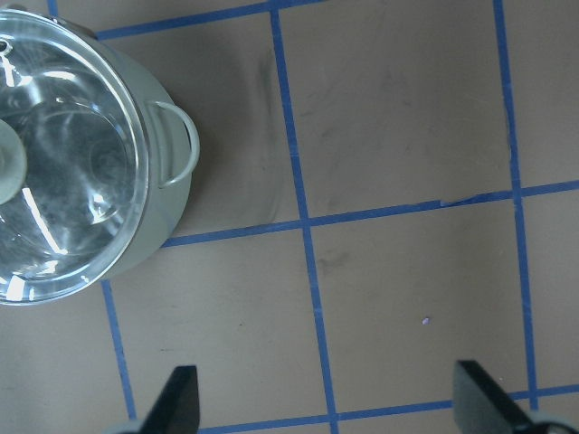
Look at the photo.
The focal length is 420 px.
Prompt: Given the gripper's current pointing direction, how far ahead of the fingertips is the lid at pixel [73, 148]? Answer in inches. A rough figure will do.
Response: Approximately 11 in.

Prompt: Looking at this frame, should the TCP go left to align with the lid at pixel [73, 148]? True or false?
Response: true

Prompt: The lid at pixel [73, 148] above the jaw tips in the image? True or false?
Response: True.

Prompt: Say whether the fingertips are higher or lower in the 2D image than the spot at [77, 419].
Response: Higher.

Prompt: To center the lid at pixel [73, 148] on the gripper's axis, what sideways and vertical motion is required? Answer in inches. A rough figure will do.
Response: Left by 9 in; up by 4 in.

